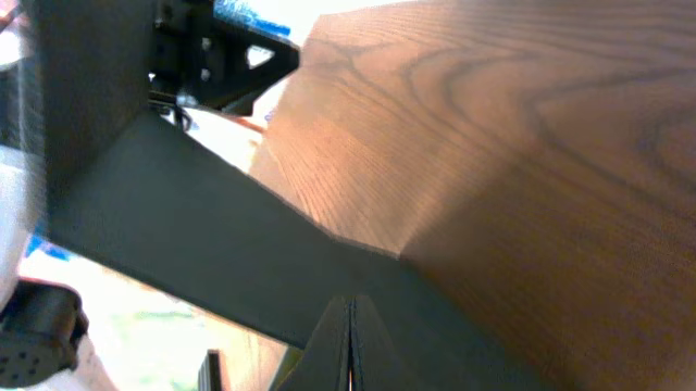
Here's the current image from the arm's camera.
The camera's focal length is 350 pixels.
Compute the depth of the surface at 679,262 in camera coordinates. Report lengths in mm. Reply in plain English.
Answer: The range from the camera to the surface at 679,262 is 186 mm.
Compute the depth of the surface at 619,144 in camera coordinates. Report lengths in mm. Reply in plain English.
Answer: The range from the camera to the surface at 619,144 is 226 mm.
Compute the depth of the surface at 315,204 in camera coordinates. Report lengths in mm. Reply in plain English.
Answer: The range from the camera to the surface at 315,204 is 560 mm.
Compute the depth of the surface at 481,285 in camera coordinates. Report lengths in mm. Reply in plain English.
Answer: The range from the camera to the surface at 481,285 is 278 mm.
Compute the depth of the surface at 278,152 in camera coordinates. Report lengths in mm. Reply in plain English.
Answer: The range from the camera to the surface at 278,152 is 786 mm.
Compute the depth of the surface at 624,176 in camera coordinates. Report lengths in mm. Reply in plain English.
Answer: The range from the camera to the surface at 624,176 is 218 mm.
